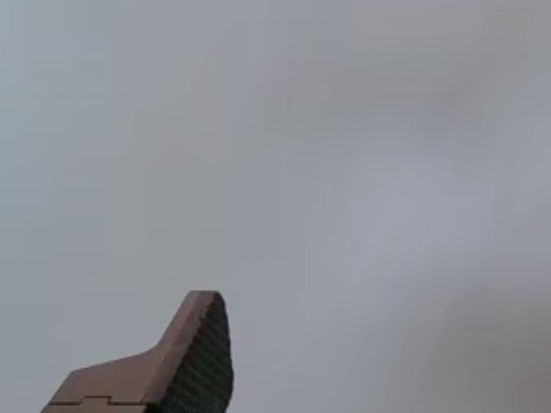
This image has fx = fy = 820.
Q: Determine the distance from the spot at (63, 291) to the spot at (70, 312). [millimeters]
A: Straight line: 11mm.
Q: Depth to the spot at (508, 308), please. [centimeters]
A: Around 50.5cm.
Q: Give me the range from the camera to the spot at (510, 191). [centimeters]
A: Approximately 55.2cm.
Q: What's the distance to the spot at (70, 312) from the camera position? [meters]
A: 0.421m.
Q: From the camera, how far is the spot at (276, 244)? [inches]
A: The spot at (276, 244) sits about 18.7in away.
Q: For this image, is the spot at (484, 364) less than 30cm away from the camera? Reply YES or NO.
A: NO
